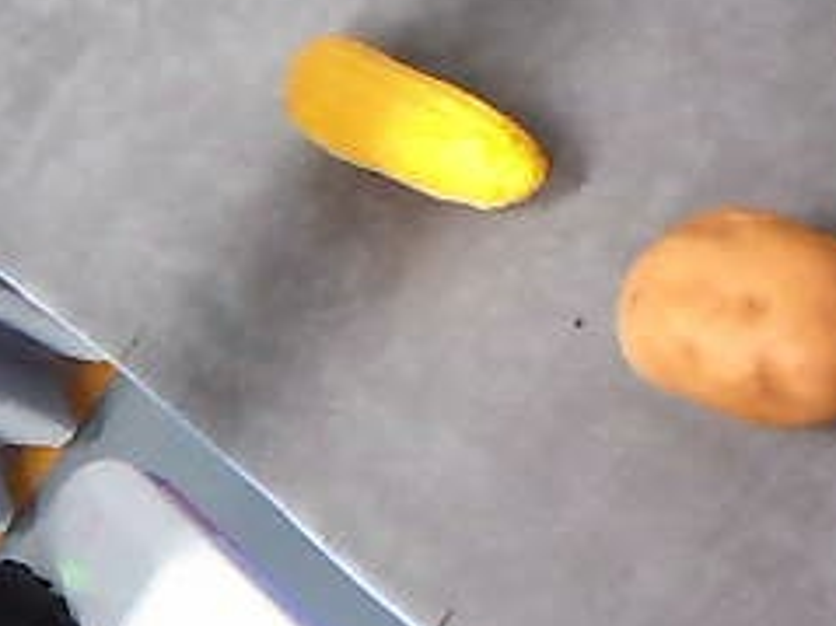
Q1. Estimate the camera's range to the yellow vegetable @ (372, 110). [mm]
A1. 586

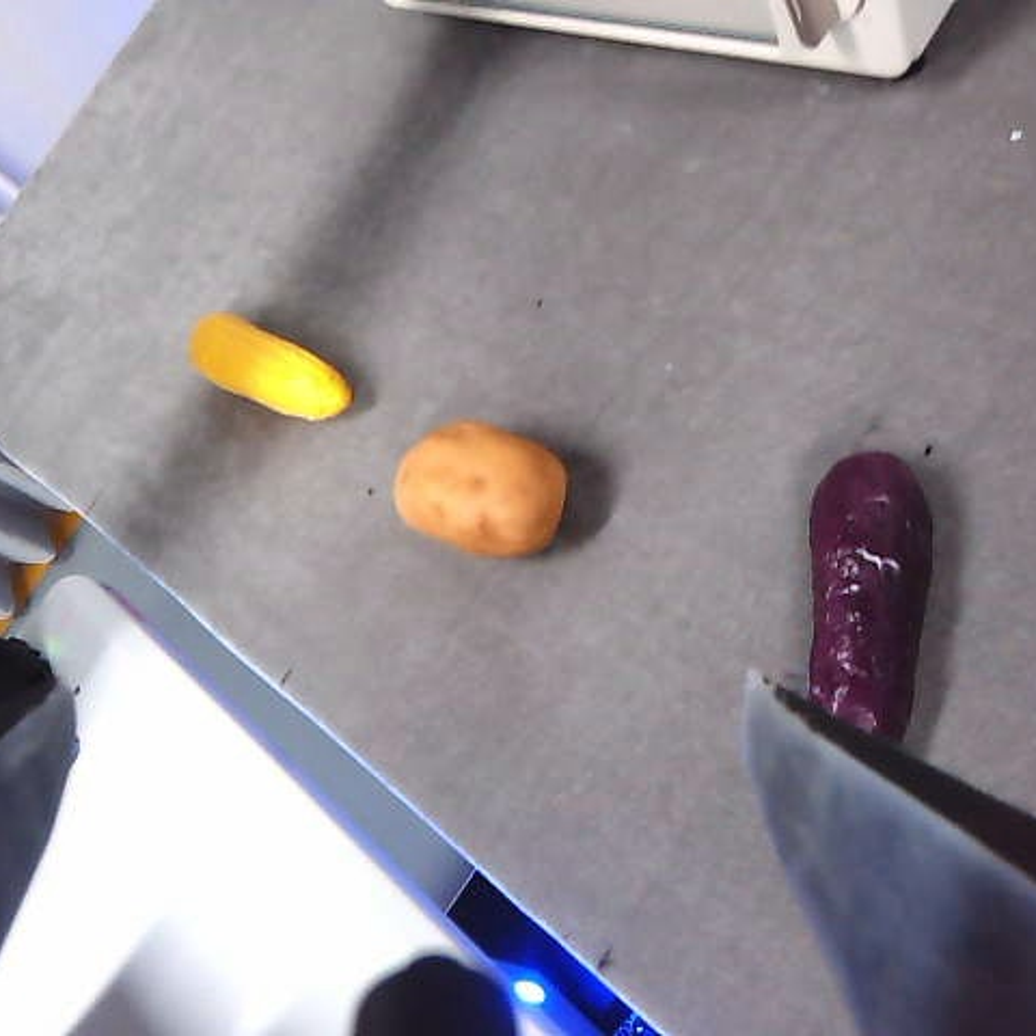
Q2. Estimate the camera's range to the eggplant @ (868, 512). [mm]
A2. 375

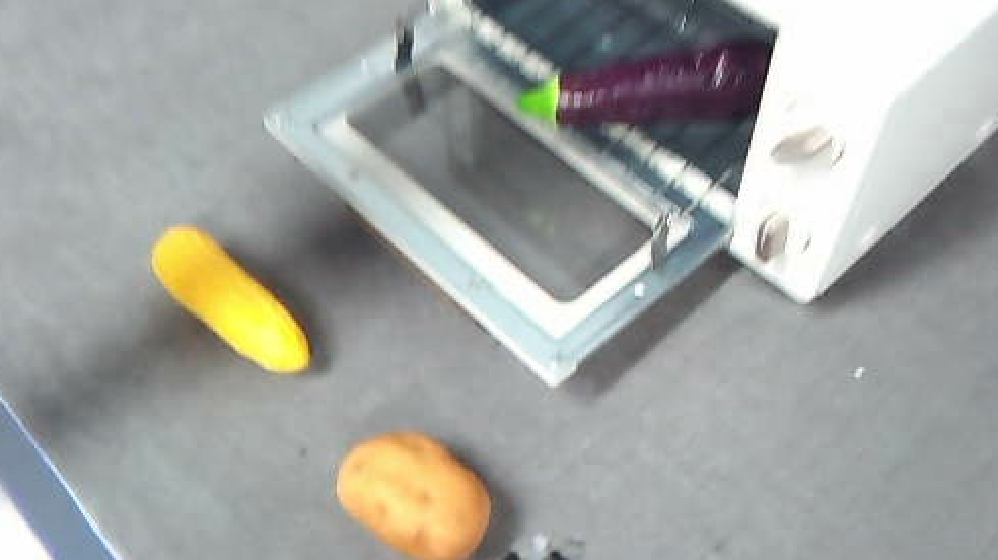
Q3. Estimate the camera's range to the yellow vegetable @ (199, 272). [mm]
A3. 585

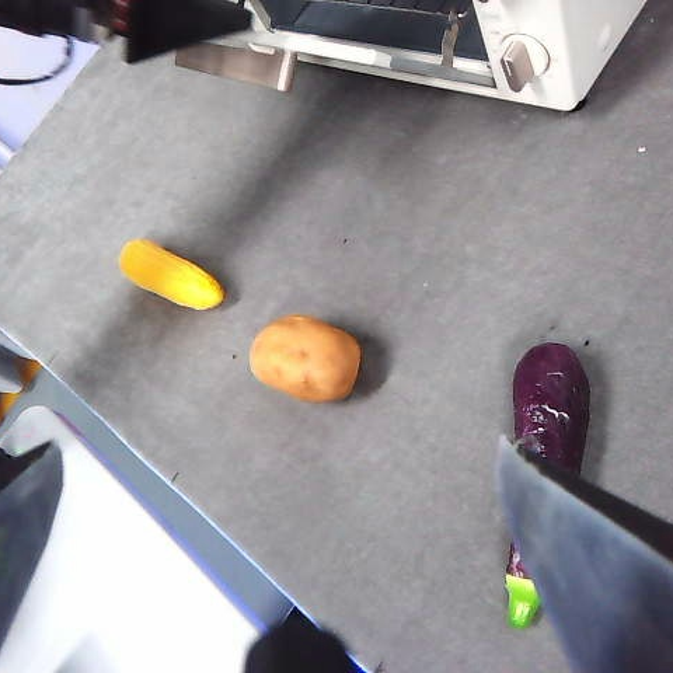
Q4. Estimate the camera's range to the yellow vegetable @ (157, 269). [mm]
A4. 590

